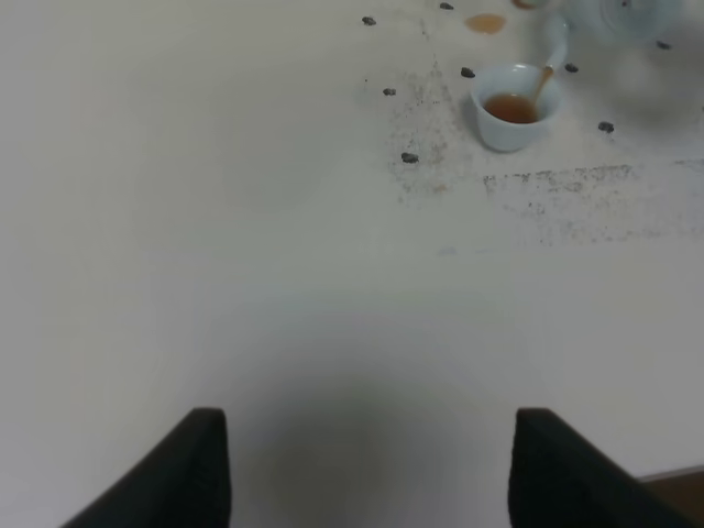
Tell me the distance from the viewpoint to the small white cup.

approx. 17.2 in

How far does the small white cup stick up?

approx. 1.6 in

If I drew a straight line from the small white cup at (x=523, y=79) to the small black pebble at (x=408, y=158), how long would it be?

approx. 3.5 in

